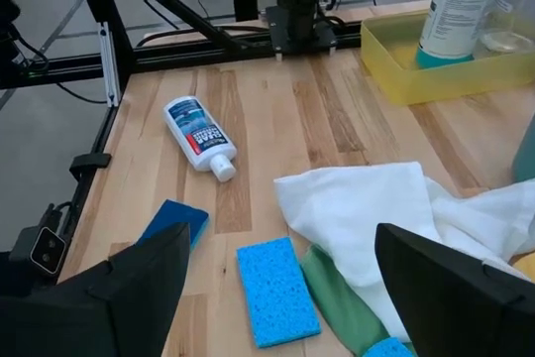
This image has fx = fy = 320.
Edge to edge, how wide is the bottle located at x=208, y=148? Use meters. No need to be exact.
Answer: 0.06 m
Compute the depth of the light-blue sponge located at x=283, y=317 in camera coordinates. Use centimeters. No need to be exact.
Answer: 31 cm
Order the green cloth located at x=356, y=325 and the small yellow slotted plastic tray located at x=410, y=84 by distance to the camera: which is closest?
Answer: The green cloth
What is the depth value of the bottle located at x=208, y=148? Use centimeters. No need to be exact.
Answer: 45 cm
